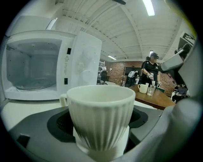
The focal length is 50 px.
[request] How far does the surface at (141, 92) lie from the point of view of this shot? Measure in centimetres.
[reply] 46.8 centimetres
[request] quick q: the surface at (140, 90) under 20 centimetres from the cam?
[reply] nope
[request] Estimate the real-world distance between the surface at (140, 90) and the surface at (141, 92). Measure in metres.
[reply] 0.029 metres
